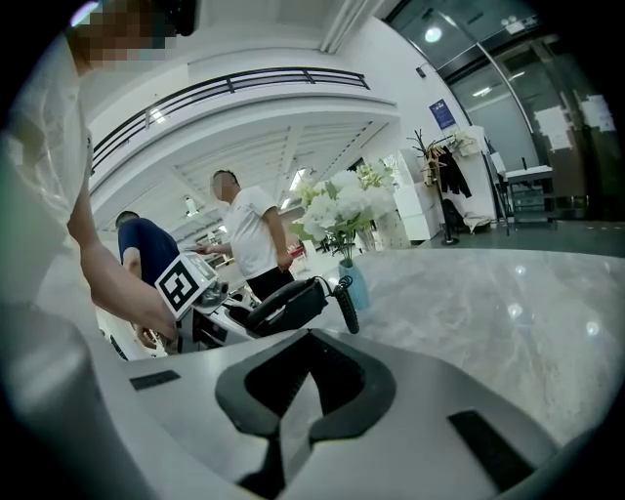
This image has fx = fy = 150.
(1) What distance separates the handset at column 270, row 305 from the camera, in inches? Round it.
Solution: 8 inches
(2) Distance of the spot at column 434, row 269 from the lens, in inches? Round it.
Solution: 13 inches
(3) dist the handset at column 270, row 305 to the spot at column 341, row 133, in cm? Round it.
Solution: 350 centimeters
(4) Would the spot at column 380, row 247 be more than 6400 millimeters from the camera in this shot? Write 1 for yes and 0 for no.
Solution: 0
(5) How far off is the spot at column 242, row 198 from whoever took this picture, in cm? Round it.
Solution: 86 centimeters
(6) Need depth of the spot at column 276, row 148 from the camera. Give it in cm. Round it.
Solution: 234 centimeters
